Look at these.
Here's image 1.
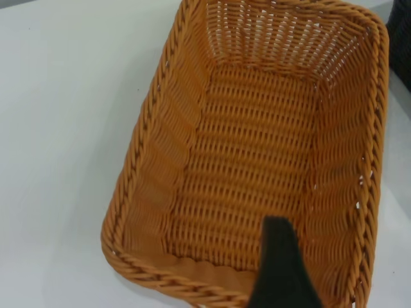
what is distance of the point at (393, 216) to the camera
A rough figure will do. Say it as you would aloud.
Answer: four hundred fifty-five millimetres
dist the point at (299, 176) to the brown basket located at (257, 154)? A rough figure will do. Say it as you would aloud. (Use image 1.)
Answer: fifty-four millimetres
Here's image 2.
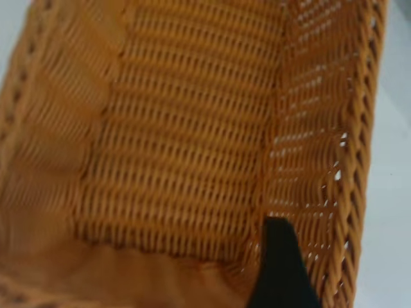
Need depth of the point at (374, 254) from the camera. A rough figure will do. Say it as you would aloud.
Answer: three hundred ninety-five millimetres
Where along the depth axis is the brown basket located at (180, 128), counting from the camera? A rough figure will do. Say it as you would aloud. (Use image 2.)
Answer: three hundred twenty-two millimetres
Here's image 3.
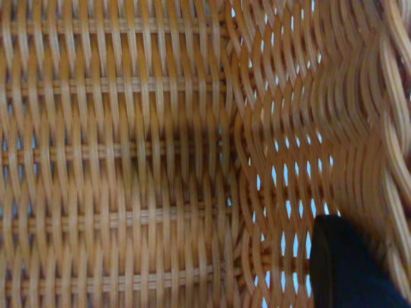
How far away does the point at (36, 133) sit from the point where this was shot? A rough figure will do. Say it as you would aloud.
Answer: two hundred eleven millimetres
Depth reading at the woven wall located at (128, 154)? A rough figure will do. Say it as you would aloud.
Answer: two hundred thirteen millimetres
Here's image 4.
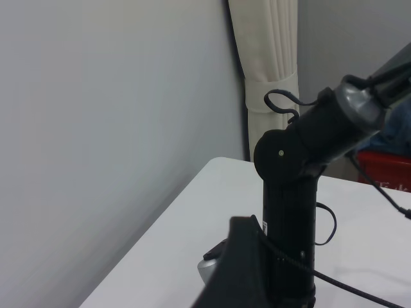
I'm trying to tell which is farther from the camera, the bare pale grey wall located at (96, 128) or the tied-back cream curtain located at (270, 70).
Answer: the tied-back cream curtain
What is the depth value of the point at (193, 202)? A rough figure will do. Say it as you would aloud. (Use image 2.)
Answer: three hundred sixteen millimetres
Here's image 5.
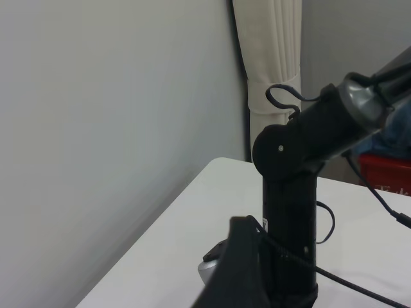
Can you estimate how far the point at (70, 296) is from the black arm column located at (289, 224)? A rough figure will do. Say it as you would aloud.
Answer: six hundred sixty-four millimetres
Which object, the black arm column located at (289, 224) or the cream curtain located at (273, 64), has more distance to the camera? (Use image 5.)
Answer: the cream curtain
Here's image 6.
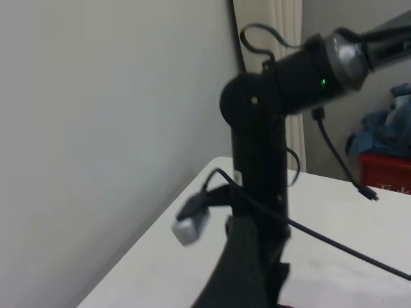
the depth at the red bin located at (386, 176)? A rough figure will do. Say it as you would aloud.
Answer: one thousand eight hundred fifty-one millimetres
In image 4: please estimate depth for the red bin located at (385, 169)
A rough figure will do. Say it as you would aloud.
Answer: one thousand eight hundred thirty-five millimetres
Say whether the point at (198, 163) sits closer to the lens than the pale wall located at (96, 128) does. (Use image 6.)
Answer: no
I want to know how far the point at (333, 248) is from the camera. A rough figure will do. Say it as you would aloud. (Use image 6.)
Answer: seven hundred eighty-five millimetres
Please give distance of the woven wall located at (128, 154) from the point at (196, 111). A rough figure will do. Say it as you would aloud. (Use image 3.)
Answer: forty-four millimetres
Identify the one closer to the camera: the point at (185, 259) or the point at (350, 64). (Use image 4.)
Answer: the point at (185, 259)
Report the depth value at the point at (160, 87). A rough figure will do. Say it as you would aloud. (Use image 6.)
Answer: one thousand sixty-six millimetres
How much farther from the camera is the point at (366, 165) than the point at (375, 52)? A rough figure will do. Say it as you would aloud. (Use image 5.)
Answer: three hundred ninety-two millimetres
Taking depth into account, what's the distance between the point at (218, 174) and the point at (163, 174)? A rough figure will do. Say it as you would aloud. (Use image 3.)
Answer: thirty millimetres
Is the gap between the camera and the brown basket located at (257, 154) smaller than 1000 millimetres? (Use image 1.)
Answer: yes
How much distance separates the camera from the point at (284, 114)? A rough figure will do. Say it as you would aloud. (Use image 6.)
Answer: four hundred twenty-two millimetres
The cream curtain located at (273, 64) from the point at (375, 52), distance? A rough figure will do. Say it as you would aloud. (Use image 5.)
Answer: three hundred ninety-seven millimetres
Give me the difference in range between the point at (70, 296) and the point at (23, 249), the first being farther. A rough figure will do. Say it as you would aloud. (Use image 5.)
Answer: one hundred thirty-seven millimetres
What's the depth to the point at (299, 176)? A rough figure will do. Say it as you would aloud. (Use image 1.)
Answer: four hundred fifty millimetres
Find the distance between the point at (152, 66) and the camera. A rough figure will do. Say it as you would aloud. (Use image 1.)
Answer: five hundred eleven millimetres
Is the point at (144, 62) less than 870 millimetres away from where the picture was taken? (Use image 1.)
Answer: yes
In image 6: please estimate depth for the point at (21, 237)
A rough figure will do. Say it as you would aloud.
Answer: seven hundred fifty-eight millimetres
